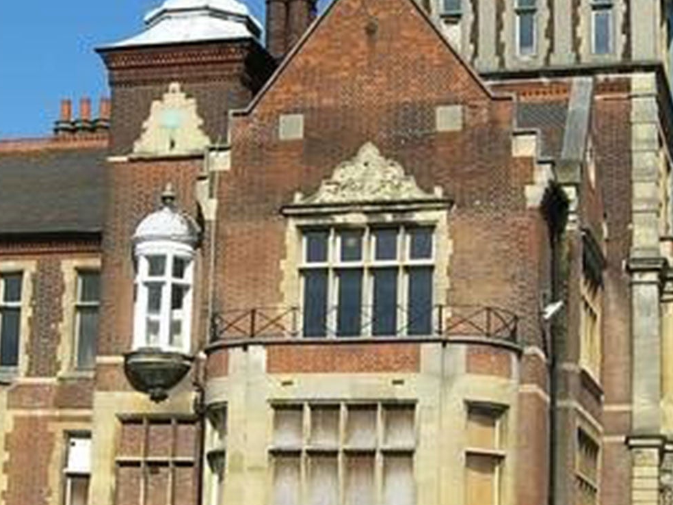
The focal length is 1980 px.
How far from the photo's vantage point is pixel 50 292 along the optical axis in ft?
139

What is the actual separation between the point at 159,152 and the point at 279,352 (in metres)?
7.38

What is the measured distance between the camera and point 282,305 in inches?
1427

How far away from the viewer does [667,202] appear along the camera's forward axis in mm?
47816

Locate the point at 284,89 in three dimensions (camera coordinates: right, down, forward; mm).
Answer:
(-984, -3057, 37325)

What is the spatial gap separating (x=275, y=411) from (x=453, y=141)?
592cm

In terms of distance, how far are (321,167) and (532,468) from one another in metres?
6.79

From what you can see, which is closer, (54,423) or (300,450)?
(300,450)

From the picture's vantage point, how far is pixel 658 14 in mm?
45853

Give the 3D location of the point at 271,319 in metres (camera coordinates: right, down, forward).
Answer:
(-1.18, 1.23, 36.15)

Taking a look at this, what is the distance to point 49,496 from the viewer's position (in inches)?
1636

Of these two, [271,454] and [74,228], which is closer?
[271,454]

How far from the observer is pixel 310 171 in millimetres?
36798

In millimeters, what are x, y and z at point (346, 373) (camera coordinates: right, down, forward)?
(169, 2083, 34320)

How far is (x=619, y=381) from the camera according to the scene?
42515 millimetres

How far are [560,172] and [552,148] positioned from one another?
7.52 feet

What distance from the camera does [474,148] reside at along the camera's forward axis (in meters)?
36.0

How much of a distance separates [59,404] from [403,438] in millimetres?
10342

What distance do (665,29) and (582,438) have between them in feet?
44.5

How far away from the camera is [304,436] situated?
34382 millimetres
